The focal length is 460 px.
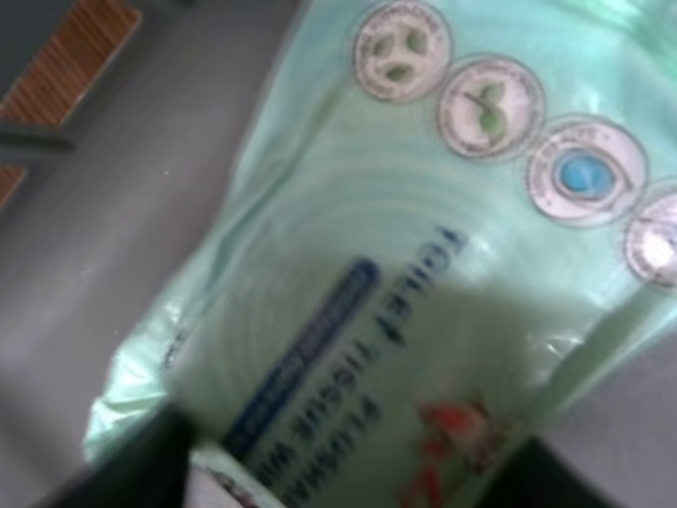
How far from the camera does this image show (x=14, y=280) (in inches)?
4.30

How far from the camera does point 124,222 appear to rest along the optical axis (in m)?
0.10

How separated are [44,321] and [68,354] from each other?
0.035ft

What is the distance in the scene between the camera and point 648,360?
0.09 meters

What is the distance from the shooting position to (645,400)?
0.09m

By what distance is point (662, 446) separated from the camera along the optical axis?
3.69 inches

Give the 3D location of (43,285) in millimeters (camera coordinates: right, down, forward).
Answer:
(-73, 8, 109)

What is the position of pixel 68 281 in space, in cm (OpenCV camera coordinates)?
(-6.5, 0.7, 10.7)

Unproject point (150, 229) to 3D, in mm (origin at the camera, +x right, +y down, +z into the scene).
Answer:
(-43, -6, 103)

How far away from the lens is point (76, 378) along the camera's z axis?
11.6 centimetres

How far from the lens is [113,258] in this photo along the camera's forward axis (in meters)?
0.10

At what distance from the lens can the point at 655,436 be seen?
0.09 m

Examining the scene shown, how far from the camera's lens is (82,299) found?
108 mm

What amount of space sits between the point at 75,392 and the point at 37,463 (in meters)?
0.03
